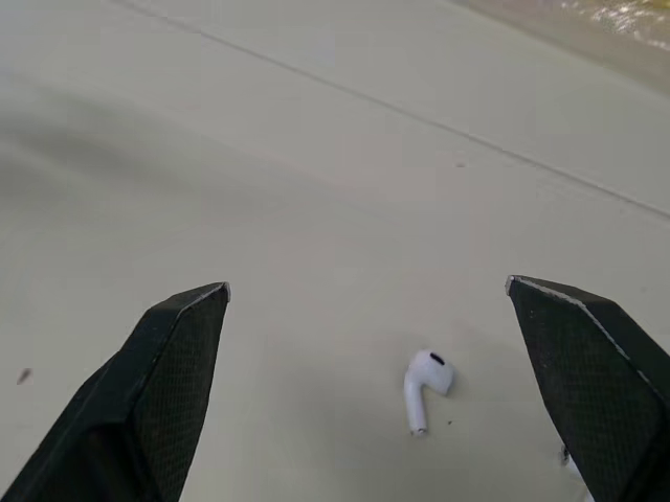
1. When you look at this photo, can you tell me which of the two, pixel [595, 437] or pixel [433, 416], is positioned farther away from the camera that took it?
pixel [433, 416]
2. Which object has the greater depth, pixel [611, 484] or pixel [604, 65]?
pixel [604, 65]
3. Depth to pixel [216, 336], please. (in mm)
95
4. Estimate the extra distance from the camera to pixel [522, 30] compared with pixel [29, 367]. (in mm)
128
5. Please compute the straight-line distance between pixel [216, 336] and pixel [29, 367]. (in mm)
117
